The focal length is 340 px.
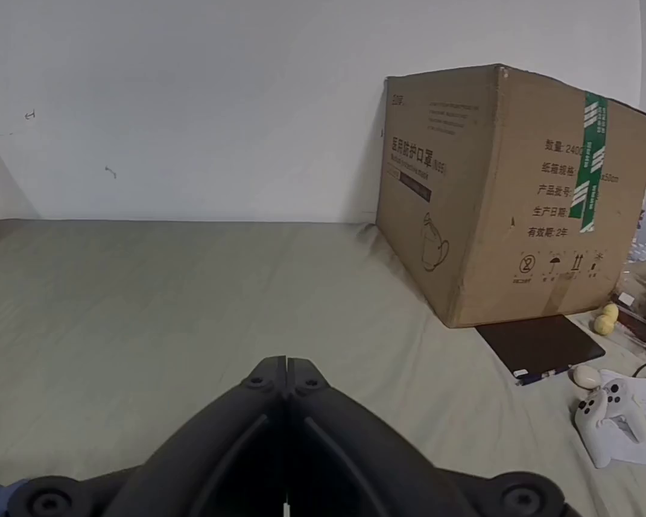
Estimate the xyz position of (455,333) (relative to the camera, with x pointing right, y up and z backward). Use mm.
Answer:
(260, -150, -642)

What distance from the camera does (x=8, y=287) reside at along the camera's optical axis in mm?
583

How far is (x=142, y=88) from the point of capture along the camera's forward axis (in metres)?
0.89

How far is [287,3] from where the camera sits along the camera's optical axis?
84.3cm

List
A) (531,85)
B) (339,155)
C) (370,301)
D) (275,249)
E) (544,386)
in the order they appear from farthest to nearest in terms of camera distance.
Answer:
1. (339,155)
2. (275,249)
3. (370,301)
4. (544,386)
5. (531,85)

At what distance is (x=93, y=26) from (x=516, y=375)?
1.45 m

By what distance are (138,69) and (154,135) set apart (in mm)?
228

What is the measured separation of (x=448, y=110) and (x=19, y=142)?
139.7 centimetres

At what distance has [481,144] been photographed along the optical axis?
0.54 m

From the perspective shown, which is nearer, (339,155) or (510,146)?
(510,146)

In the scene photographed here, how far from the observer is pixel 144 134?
3.134 feet

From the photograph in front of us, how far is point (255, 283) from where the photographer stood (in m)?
0.76

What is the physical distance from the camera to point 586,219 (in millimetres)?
595

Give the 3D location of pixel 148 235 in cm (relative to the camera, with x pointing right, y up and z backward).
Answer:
(-52.6, 6.1, -94.3)

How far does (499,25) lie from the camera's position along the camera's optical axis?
93.9cm

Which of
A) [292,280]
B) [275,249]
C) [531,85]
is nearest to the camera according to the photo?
[531,85]

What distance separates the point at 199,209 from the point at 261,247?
32.1 cm

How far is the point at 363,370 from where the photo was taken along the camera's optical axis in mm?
542

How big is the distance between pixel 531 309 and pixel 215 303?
2.231ft

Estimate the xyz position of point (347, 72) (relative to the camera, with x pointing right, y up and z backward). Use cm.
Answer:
(8.7, 57.6, -96.9)

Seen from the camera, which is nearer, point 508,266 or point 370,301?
point 508,266

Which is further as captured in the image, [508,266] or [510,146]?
[508,266]

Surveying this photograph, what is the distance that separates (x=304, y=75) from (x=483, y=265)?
0.76 m
